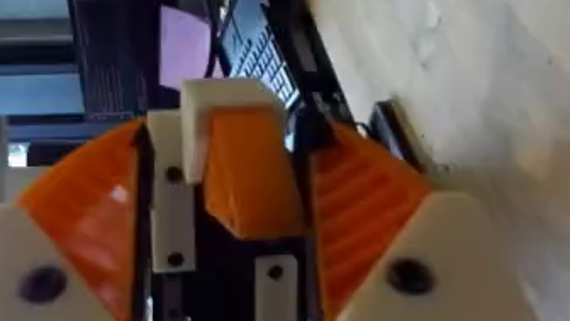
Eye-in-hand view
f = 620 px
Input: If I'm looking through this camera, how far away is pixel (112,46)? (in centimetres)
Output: 233.9 centimeters
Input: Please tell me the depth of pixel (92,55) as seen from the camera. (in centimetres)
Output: 235.9 centimeters
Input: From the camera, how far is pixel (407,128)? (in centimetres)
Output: 50.0 centimeters
